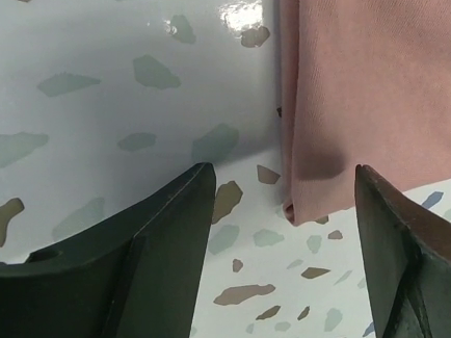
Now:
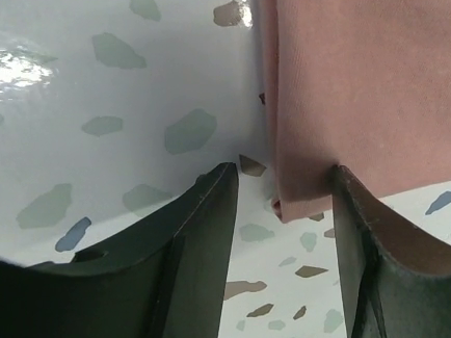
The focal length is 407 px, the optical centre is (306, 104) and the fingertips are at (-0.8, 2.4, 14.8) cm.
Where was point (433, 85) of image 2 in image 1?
[429, 96]
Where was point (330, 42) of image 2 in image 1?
[344, 59]
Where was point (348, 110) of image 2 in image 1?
[357, 119]
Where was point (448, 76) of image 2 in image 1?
[442, 88]
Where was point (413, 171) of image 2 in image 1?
[409, 172]
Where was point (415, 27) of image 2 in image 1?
[415, 45]
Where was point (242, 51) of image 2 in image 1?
[264, 70]
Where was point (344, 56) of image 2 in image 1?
[355, 71]
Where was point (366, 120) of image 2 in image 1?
[372, 128]
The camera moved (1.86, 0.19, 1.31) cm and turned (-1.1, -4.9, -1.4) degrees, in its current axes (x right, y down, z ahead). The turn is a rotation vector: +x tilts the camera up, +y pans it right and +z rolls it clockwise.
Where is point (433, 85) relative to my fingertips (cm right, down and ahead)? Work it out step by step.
In image 1: (429, 96)
Lens distortion: small
With the camera's turn undone = (429, 96) rotated by (1.1, 4.9, 1.4) degrees = (468, 91)
Shift in x = 468 − 433 = 35 px
Pixels from centre = 468 − 306 = 162 px
Depth = (focal length × move right − pixels from centre × move ahead) ÷ shift = (407 × 1.86 − 162 × 1.31) ÷ 35 = (757.02 − 212.22) ÷ 35 = 544.8 ÷ 35 = 15.6 cm
Right of the camera = (x − centre x) × depth ÷ focal length = (433 − 306) × 15.6 ÷ 407 = 4.9 cm
Down from the camera = (y − centre y) × depth ÷ focal length = (85 − 104) × 15.6 ÷ 407 = -0.7 cm
Offset = (right, down, depth) − fingertips = (4.9, -0.7, 15.6) − (-0.8, 2.4, 14.8) = (5.7, -3.1, 0.8) cm
If I closed now, would that point be between the fingertips? no
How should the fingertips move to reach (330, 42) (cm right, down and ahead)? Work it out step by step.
In image 1: (344, 59)
Lens distortion: small
With the camera's turn undone = (344, 59) rotated by (1.1, 4.9, 1.4) degrees = (381, 52)
Shift in x = 381 − 330 = 51 px
Pixels from centre = 381 − 306 = 75 px
Depth = (focal length × move right − pixels from centre × move ahead) ÷ shift = (407 × 1.86 − 75 × 1.31) ÷ 51 = (757.02 − 98.25) ÷ 51 = 658.77 ÷ 51 = 12.9 cm
Right of the camera = (x − centre x) × depth ÷ focal length = (330 − 306) × 12.9 ÷ 407 = 0.8 cm
Down from the camera = (y − centre y) × depth ÷ focal length = (42 − 104) × 12.9 ÷ 407 = -2.0 cm
Offset = (right, down, depth) − fingertips = (0.8, -2.0, 12.9) − (-0.8, 2.4, 14.8) = (1.6, -4.4, -1.9) cm
If I closed now, would that point be between the fingertips? no
